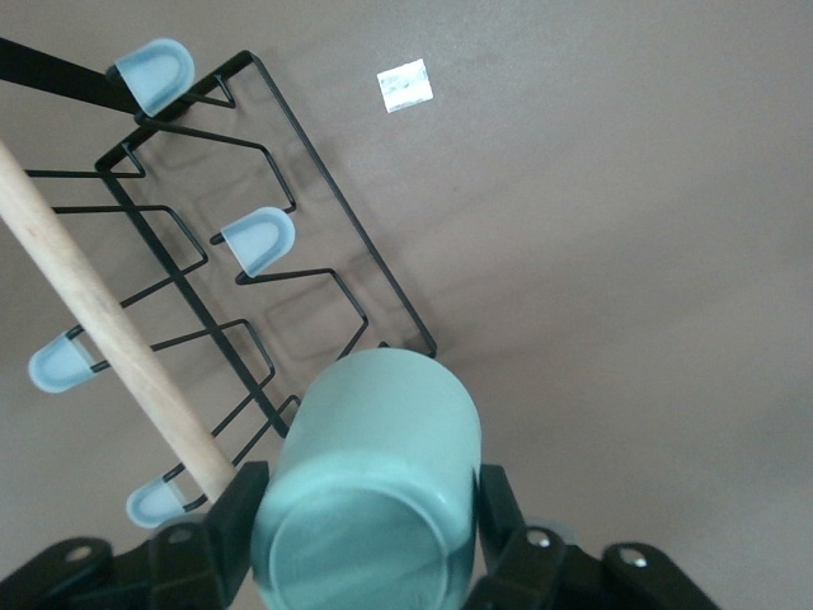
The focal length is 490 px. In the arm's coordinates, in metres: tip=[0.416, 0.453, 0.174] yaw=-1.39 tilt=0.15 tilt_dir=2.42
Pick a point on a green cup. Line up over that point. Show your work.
Green cup: pixel (369, 491)
Spot straight below the gripper: (377, 485)
Error right in the image ≈ 0.004 m
Error up in the image ≈ 0.021 m
Image right, in the arm's axes = (cos(yaw), sin(yaw)) = (cos(-1.39), sin(-1.39)) = (0.180, -0.984)
Image up, in the arm's axes = (-sin(yaw), cos(yaw)) = (0.984, 0.180)
Move = error right × image right + error up × image up = 0.004 × (0.180, -0.984) + 0.021 × (0.984, 0.180) = (0.021, 0.000) m
Goal = tip + move = (0.416, 0.453) + (0.021, 0.000) = (0.437, 0.453) m
Length of the move = √(0.021² + 0.000²) = 0.021 m
Lined up before moving (within 0.02 m)? 0.021 ≥ 0.02, so no
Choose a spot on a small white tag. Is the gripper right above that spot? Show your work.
Small white tag: pixel (407, 87)
Spot straight below the gripper: (377, 485)
Error right in the image ≈ -0.007 m (measured parallel to the ground, though from here the point appears right of the landing spot)
Error up in the image ≈ 0.163 m
Image right, in the arm's axes = (cos(yaw), sin(yaw)) = (cos(-1.39), sin(-1.39)) = (0.180, -0.984)
Image up, in the arm's axes = (-sin(yaw), cos(yaw)) = (0.984, 0.180)
Move = error right × image right + error up × image up = -0.007 × (0.180, -0.984) + 0.163 × (0.984, 0.180) = (0.159, 0.036) m
Goal = tip + move = (0.416, 0.453) + (0.159, 0.036) = (0.575, 0.489) m
Length of the move = √(0.159² + 0.036²) = 0.163 m
Lined up (within 0.02 m)? 0.163 ≥ 0.02, so no
